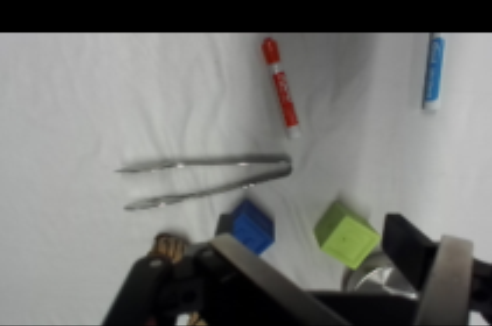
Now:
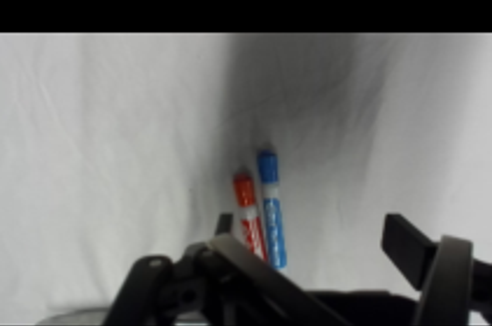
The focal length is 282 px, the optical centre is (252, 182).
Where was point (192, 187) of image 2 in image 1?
[218, 58]
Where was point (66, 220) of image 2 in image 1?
[133, 90]
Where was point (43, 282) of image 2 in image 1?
[121, 139]
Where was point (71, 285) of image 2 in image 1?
[139, 141]
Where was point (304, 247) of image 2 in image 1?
[305, 103]
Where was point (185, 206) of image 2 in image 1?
[214, 74]
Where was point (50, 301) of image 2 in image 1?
[126, 154]
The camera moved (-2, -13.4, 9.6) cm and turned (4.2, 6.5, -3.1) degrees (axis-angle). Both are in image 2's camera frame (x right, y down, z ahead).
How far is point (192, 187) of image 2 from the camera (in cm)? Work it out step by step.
In image 1: (218, 58)
Lens distortion: small
With the camera's turn undone = (218, 58) rotated by (-4.2, -6.5, 3.1) degrees = (193, 77)
Shift in y = 77 - 187 = -110 px
Pixels from centre = 77 - 182 = -105 px
Depth = (focal length * move down - pixels from centre * move ahead) / shift = (282 * (-13.4) - (-105) * 9.6) / (-110) = (-3778.8 - (-1008)) / (-110) = -2770.8 / (-110) = 25.2 cm
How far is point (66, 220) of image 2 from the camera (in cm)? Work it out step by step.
In image 1: (133, 90)
Lens distortion: small
With the camera's turn undone = (133, 90) rotated by (-4.2, -6.5, 3.1) degrees = (101, 101)
Shift in y = 101 - 220 = -119 px
Pixels from centre = 101 - 182 = -81 px
Depth = (focal length * move down - pixels from centre * move ahead) / shift = (282 * (-13.4) - (-81) * 9.6) / (-119) = (-3778.8 - (-777.6)) / (-119) = -3001.2 / (-119) = 25.2 cm
